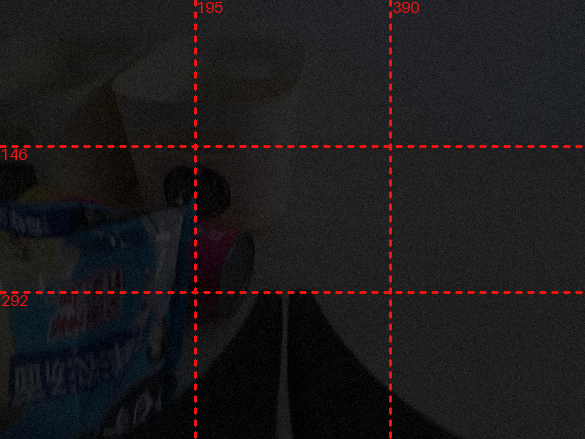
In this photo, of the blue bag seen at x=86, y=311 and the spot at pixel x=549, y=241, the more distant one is the spot at pixel x=549, y=241.
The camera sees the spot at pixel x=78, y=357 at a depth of 23.0 cm.
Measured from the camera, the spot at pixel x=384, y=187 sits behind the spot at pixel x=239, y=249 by 21.4 cm.
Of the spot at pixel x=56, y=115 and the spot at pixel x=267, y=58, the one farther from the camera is the spot at pixel x=267, y=58.
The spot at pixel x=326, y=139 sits 69.5 cm from the camera.
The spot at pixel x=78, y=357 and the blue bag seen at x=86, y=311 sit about 2.3 cm from each other.
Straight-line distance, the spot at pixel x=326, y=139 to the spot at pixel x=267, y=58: 16.1 cm.
